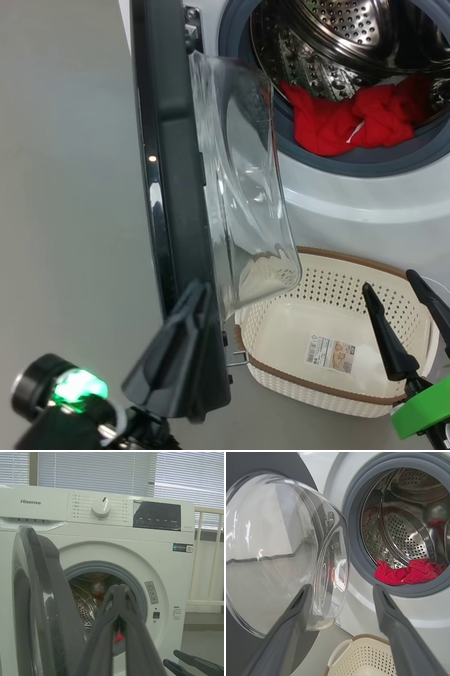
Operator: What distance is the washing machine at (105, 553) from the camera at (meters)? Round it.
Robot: 0.5 m
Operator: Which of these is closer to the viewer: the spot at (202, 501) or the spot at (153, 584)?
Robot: the spot at (153, 584)
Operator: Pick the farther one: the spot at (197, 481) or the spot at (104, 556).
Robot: the spot at (197, 481)
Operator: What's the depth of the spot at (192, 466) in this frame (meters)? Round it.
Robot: 1.4 m
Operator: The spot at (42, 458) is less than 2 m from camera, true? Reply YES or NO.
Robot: YES
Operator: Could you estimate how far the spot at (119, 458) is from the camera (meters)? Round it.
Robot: 1.3 m
